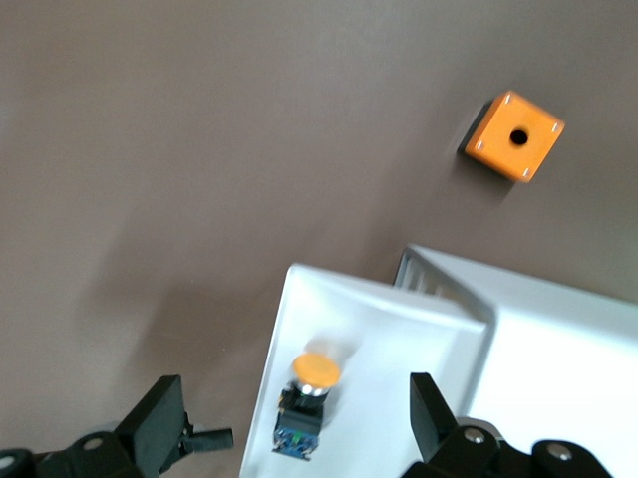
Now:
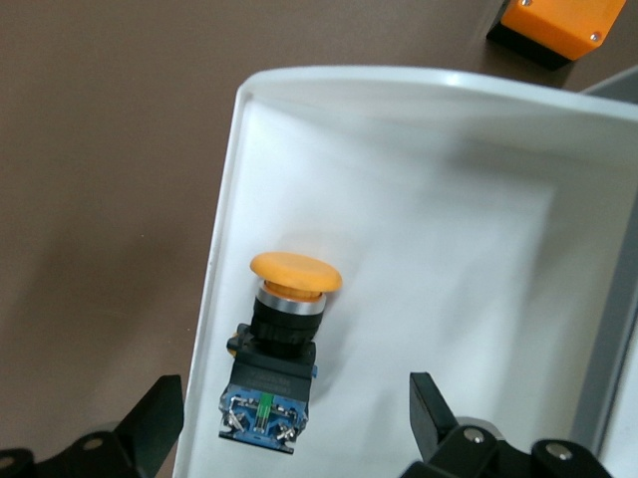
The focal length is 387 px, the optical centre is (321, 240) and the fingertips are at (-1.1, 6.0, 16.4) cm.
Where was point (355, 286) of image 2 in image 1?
[346, 370]
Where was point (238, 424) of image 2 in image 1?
[282, 445]
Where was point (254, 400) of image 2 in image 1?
[291, 434]
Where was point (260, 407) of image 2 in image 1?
[294, 438]
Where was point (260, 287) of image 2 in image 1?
[296, 378]
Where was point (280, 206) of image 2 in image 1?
[307, 329]
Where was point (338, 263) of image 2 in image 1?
[337, 359]
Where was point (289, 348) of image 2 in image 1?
[310, 409]
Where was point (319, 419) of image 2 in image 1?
[324, 440]
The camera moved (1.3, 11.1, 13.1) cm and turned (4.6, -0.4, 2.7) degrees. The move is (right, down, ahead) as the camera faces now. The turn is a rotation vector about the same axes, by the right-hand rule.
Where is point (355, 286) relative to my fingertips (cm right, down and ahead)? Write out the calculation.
In image 1: (346, 370)
Lens distortion: small
Corrected for the turn = (346, 370) rotated by (-4.6, 0.4, -2.7) degrees = (357, 404)
Disparity in y = 404 - 286 = 118 px
Pixels from centre = 404 - 240 = 164 px
Depth = (focal length * move down - pixels from centre * move ahead) / disparity = (387 * 11.1 - 164 * 13.1) / 118 = (4295.7 - 2148.4) / 118 = 2147.3 / 118 = 18.2 cm
Right of the camera = (x - centre x) * depth / focal length = (355 - 321) * 18.2 / 387 = 1.6 cm
Down from the camera = (y - centre y) * depth / focal length = (286 - 240) * 18.2 / 387 = 2.2 cm
From the fingertips = (right, down, depth) - fingertips = (1.6, 2.2, 18.2) - (-1.1, 6.0, 16.4) = (2.7, -3.8, 1.8) cm
Would closing now pinch that exact spot? no
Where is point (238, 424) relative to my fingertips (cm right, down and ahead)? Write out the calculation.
In image 1: (282, 445)
Lens distortion: small
Corrected for the turn = (282, 445) rotated by (-4.6, 0.4, -2.7) degrees = (294, 488)
Disparity in y = 488 - 424 = 64 px
Pixels from centre = 488 - 240 = 248 px
Depth = (focal length * move down - pixels from centre * move ahead) / disparity = (387 * 11.1 - 248 * 13.1) / 64 = (4295.7 - 3248.8) / 64 = 1046.9 / 64 = 16.4 cm
Right of the camera = (x - centre x) * depth / focal length = (238 - 321) * 16.4 / 387 = -3.5 cm
Down from the camera = (y - centre y) * depth / focal length = (424 - 240) * 16.4 / 387 = 7.8 cm
From the fingertips = (right, down, depth) - fingertips = (-3.5, 7.8, 16.4) - (-1.1, 6.0, 16.4) = (-2.4, 1.8, 0.0) cm
Would closing now pinch that exact spot? no
